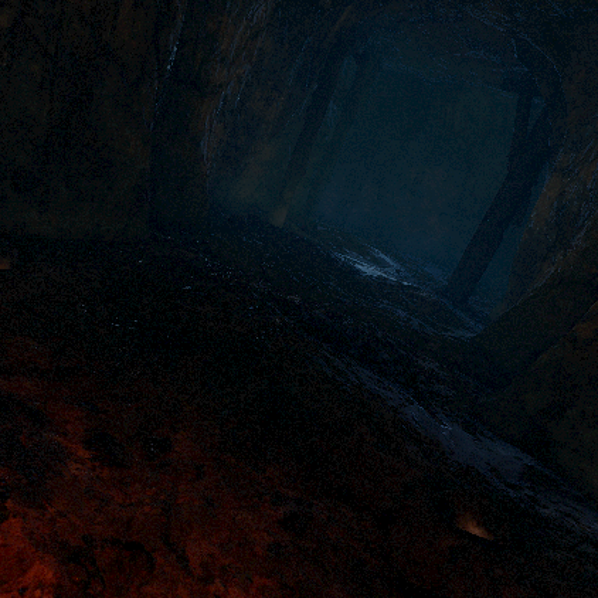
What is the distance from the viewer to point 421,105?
44.5 feet

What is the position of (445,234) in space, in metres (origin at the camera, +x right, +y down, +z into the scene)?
(4.45, -1.93, 14.25)

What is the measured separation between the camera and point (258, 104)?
323 inches

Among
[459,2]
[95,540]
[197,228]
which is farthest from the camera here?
[459,2]

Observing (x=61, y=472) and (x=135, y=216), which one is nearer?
(x=61, y=472)

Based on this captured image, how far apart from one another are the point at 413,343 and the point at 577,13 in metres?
5.17

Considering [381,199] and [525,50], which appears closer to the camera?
[525,50]

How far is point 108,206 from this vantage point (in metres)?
4.40

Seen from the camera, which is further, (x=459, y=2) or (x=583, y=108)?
(x=459, y=2)

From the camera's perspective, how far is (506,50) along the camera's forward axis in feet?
29.4

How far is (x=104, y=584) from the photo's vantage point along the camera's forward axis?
1.44 meters

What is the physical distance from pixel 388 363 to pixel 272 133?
6.40 m

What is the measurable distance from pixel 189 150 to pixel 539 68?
629 cm

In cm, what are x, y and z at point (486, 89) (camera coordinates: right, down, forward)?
(455, -507, 1166)

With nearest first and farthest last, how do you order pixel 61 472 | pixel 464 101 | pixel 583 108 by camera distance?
pixel 61 472
pixel 583 108
pixel 464 101

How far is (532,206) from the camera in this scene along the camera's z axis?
13.3m

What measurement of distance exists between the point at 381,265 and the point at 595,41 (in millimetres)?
5118

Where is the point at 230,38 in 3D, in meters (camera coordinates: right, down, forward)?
(-0.91, -3.37, 6.09)

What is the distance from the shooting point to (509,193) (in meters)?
8.84

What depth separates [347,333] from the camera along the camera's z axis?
4.63m

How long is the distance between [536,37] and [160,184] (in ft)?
19.9

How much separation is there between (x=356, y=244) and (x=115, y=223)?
7145mm

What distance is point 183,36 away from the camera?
5.22 metres
